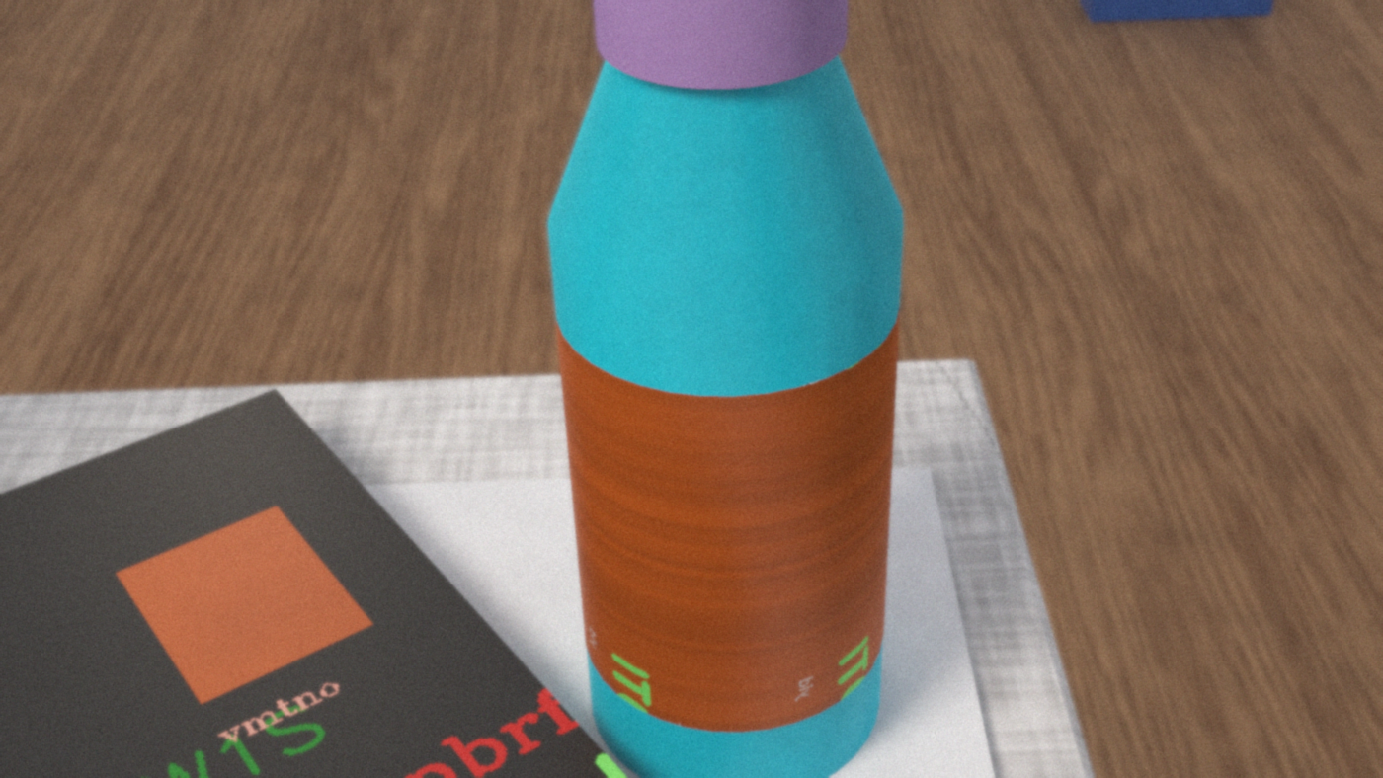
Q: What's the distance from my viewpoint to the spot at pixel x=519, y=554? Tell me briefly.
A: Estimated at 11.4 inches.
Q: Say the depth of the spot at pixel x=642, y=153. Answer in a sentence.
A: The camera is 7.6 inches from the spot at pixel x=642, y=153.
Q: Does the gap between the lens and the spot at pixel x=559, y=616 exceed 20 inches? Answer yes or no.
A: no
Q: Tell me the distance from the viewpoint to the spot at pixel x=1027, y=427. Tell me briefly.
A: Somewhere near 62.6 inches.
Q: How far away does the spot at pixel x=603, y=661 sit from the point where this was shot? Answer in a sentence.
A: It's about 9.5 inches away.
